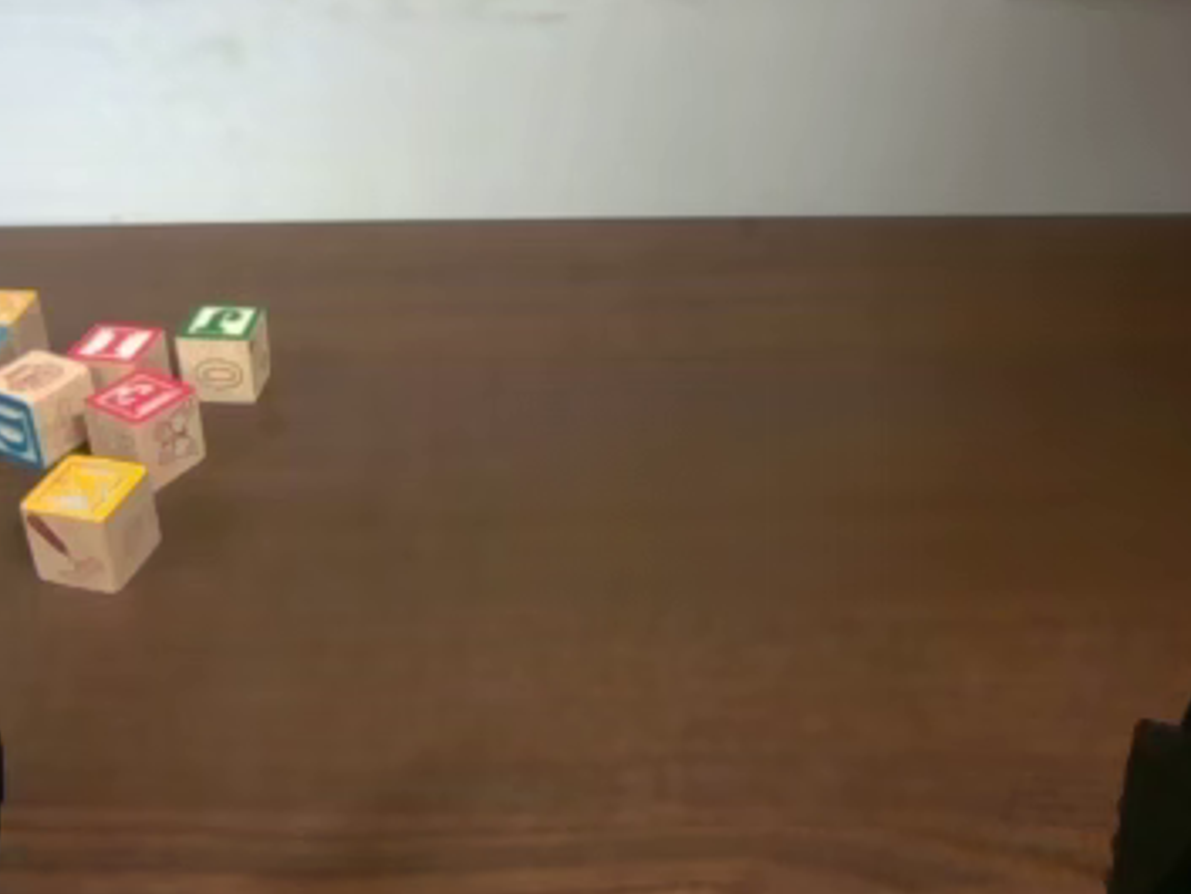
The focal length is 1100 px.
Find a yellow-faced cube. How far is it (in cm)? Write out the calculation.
Pixel: (89, 507)
Edge pixels: (25, 524), (156, 524)
Size in pixels = 156 - 25 = 131 px
True size ≈ 4.1 cm
Distance = focal length · true size / size in pixels = 1100 · 4.1 / 131 = 34.4 cm
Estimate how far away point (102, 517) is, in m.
0.345
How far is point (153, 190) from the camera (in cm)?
61.0
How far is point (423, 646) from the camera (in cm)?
34.0
